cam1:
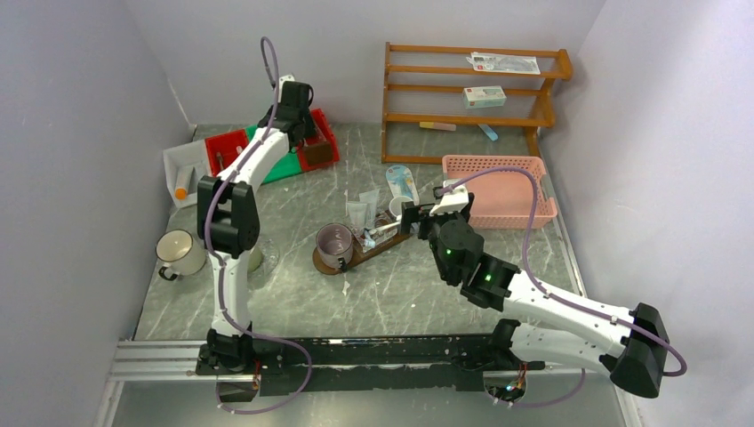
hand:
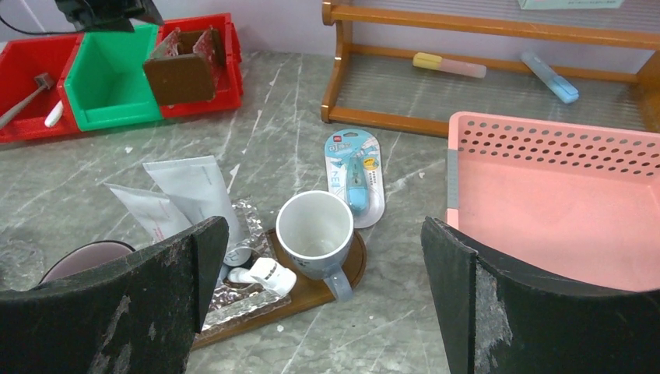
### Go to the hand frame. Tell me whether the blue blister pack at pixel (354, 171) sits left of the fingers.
No

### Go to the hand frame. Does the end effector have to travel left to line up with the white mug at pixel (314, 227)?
Yes

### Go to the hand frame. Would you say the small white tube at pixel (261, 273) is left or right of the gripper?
Left

